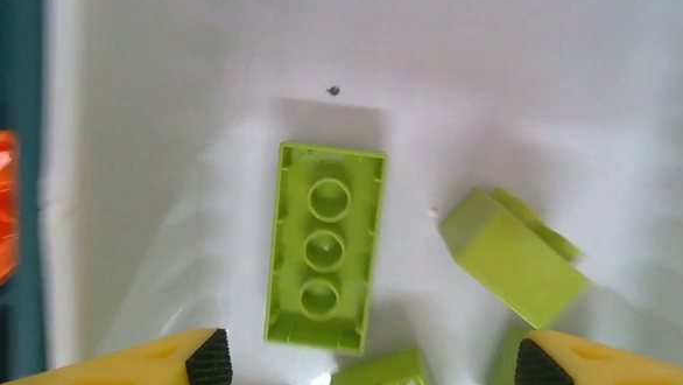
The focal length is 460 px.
**By how much, and which way, is the white container located at (525, 41) off to the side of the gripper? Use a full sentence.**
Measured sideways from the fingers, the position of the white container located at (525, 41) is 0.046 meters to the right.

**Looking at the wrist feed, should the fingers be moved up or down to point at the white container located at (525, 41)? Use a full sentence.**
For the jaws to point directly at the white container located at (525, 41), the camera frame direction is up.

**How far forward is the white container located at (525, 41), measured from the fingertips along where the gripper points? Use a full sentence.**
The remaining forward travel before the fingers are even with the white container located at (525, 41) is 0.075 meters.

